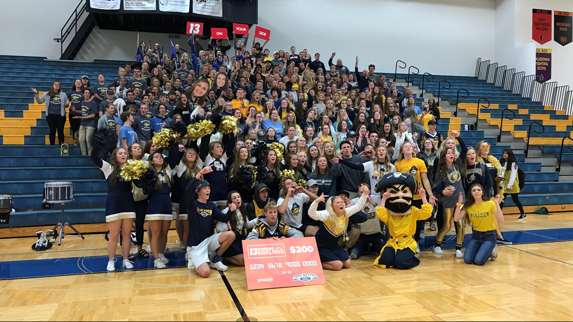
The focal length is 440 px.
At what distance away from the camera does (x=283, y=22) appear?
18.1m

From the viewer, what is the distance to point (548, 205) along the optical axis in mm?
10500

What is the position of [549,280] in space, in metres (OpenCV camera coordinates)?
(3.02, 1.38, 5.01)

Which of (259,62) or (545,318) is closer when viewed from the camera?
(545,318)

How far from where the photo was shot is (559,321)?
12.4ft

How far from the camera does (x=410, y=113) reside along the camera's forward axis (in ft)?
30.7

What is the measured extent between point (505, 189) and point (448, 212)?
11.6 ft

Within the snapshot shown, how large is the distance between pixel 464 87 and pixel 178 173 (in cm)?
1476

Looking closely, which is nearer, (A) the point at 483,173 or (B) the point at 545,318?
(B) the point at 545,318

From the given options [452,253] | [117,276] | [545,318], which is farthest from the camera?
[452,253]

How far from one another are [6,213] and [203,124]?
390cm

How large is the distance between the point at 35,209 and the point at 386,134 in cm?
687

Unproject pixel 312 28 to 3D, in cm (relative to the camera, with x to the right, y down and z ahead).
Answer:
(111, -560, 1836)

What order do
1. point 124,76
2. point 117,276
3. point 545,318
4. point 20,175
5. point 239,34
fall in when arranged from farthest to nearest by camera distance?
point 239,34
point 124,76
point 20,175
point 117,276
point 545,318

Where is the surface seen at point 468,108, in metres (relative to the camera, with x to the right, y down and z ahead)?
(6.44, -1.85, 15.38)

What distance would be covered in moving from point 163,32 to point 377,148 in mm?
13403

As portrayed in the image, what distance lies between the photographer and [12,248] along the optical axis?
6730 millimetres

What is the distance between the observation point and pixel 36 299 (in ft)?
14.6

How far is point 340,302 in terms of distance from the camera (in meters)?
4.31

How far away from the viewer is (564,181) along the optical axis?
1159 centimetres

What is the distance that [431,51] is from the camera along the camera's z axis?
64.0ft

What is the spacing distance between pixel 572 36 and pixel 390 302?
63.7 feet

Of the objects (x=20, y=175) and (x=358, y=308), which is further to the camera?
(x=20, y=175)
